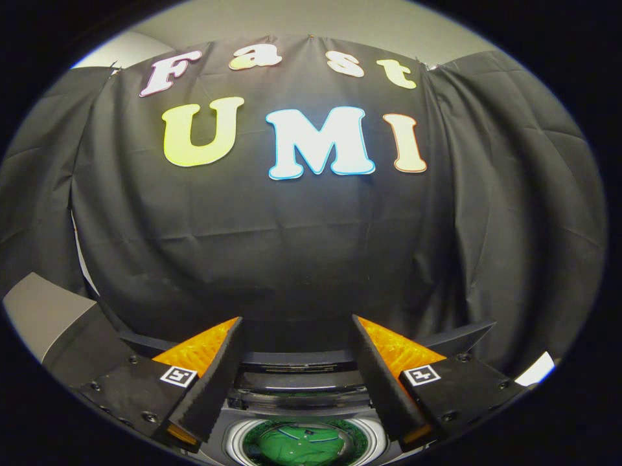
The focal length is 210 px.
[INFO] range to the point at (300, 329) (cm): 75.9
[INFO] distance from camera to the point at (248, 217) (cm): 66.3
[INFO] range to the cloth located at (296, 246) (cm): 69.3
[INFO] the point at (194, 116) vs the point at (424, 130) closest: point at (194, 116)
[INFO] lens-to-point at (429, 297) distance (cm): 80.2
[INFO] real distance the cloth located at (296, 246) to the point at (282, 86) (cm): 69.1
[INFO] depth at the point at (455, 268) (cm): 67.5
